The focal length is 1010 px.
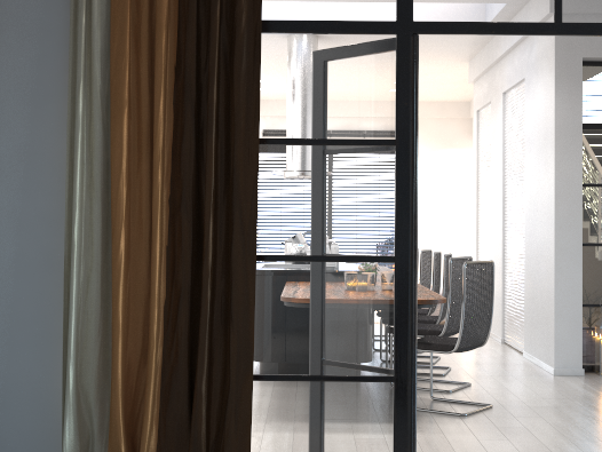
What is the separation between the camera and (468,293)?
677cm

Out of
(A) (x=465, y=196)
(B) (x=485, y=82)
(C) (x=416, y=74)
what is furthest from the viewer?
(A) (x=465, y=196)

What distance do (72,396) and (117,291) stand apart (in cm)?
46

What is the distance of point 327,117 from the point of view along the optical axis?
4465mm

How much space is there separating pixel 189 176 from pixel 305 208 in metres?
0.59

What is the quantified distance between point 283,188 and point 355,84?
56 centimetres

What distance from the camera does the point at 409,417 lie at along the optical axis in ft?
14.6

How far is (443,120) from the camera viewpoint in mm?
16991

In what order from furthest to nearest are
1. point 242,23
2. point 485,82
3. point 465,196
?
point 465,196
point 485,82
point 242,23

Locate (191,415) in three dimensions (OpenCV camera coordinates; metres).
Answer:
(-0.44, 0.77, 4.14)

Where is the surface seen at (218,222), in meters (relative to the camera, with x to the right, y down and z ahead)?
(-0.34, -0.01, 4.14)

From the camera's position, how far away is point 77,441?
4.15 meters

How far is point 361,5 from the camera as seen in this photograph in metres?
4.46

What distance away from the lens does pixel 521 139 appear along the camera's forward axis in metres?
10.1

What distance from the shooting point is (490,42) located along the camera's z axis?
11391 mm

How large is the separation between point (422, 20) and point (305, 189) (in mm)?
914

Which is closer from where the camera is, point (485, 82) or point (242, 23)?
point (242, 23)

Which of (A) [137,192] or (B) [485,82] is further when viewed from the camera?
(B) [485,82]

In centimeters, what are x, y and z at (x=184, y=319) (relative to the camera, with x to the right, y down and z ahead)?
(-47, 38, 413)

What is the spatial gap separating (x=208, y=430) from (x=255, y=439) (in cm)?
42

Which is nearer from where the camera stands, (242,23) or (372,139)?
(242,23)

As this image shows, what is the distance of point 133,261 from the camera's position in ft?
13.7

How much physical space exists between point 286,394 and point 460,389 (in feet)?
11.9
